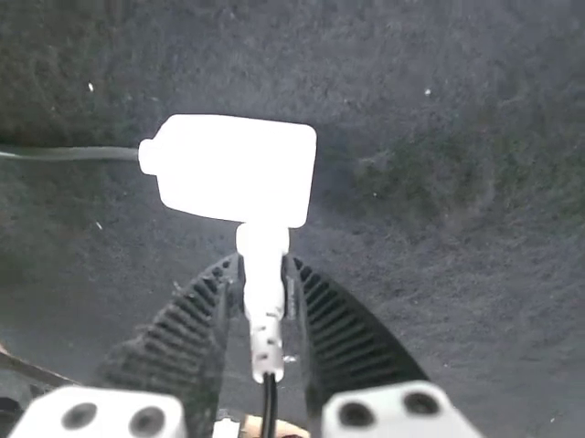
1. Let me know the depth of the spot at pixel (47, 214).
164 mm
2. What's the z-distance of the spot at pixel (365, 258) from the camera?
167 mm
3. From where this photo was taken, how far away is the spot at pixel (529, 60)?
117 mm
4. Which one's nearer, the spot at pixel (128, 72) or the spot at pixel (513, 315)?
The spot at pixel (128, 72)
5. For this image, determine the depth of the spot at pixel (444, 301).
180 mm
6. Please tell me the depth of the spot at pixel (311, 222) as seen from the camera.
158 mm
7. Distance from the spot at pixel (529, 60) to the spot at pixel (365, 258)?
87 mm
